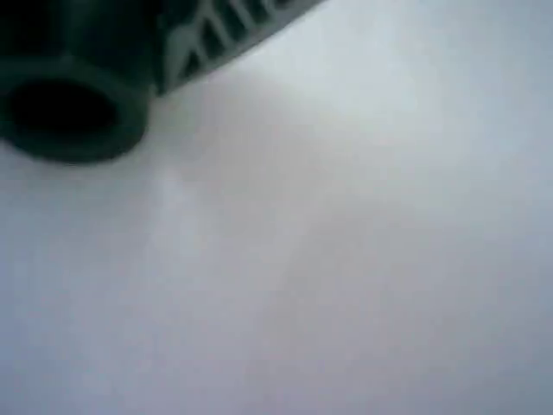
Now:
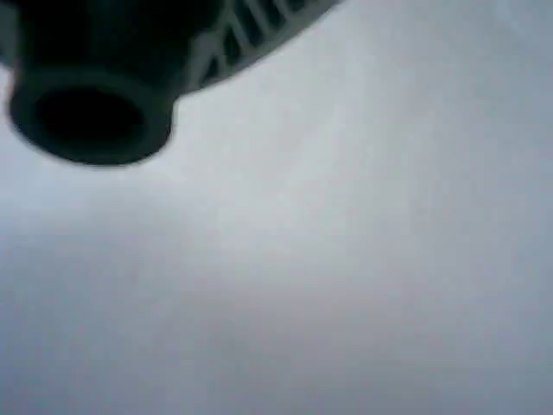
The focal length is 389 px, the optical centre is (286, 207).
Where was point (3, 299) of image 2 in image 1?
out of view
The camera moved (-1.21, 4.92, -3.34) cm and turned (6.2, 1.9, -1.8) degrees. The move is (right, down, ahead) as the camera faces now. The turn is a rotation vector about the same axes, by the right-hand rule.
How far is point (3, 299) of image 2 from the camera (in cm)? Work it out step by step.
Match in image 1: out of view, so can't triangulate
Estimated depth ~ 19.3 cm
